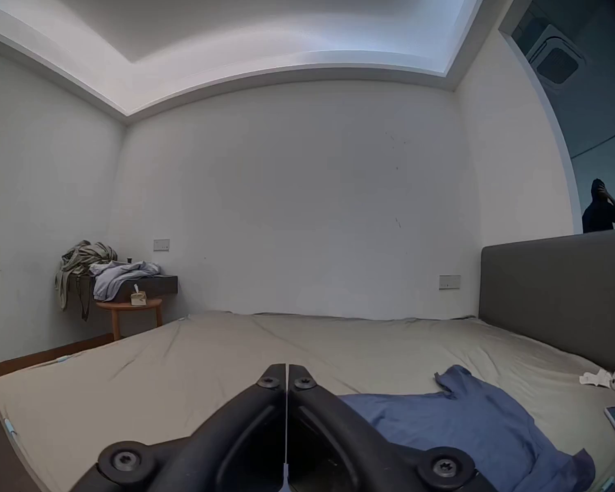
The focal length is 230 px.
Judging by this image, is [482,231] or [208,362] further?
[482,231]

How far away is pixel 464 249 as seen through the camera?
1428 millimetres

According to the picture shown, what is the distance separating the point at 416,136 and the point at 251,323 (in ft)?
5.72

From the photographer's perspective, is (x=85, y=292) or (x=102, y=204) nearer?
(x=85, y=292)

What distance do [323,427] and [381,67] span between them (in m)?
2.12

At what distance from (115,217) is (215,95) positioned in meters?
1.50

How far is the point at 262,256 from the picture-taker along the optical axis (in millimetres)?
1574

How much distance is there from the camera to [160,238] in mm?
1671

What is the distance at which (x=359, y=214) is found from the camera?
5.011 feet

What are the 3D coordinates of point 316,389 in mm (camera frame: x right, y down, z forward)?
(4, 57, 81)

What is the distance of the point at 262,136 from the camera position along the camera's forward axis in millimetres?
1641

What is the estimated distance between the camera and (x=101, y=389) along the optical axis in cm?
38.7

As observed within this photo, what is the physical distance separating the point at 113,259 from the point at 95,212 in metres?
0.58

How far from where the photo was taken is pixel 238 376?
24.98 inches

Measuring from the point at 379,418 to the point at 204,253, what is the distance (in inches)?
61.43

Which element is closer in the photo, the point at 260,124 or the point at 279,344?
the point at 279,344

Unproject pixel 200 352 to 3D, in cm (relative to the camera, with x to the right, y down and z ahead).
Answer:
(-42.1, 42.1, 79.3)

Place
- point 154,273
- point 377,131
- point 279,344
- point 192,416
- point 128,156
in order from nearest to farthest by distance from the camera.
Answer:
point 192,416 → point 279,344 → point 154,273 → point 377,131 → point 128,156

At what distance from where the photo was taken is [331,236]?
1.54 m

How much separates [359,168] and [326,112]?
1.719 feet

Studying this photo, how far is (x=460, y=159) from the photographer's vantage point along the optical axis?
58.04 inches

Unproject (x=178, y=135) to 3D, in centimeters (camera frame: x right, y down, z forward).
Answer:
(-113.3, -102.1, 173.3)

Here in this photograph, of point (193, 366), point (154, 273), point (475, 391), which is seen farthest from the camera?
point (154, 273)
